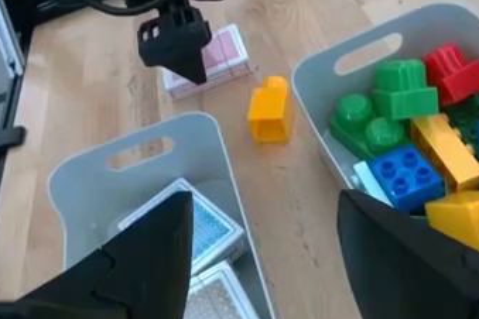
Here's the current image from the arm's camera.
**Question:** From what you can see on screen, is the grey trays located at (430, 43) up or down from the bricks located at (430, 148)?
**Answer:** up

**Question:** To be centred horizontally in the shot, must the bricks located at (430, 148) move to the right or to the left?
**Answer:** left

**Question:** Would the grey trays located at (430, 43) have to shift to the right or to the left to be centred horizontally in the shot?
**Answer:** left

**Question:** If the gripper were moved 39 cm forward, would its fingertips stop short of the bricks located at (430, 148)?
**Answer:** nope

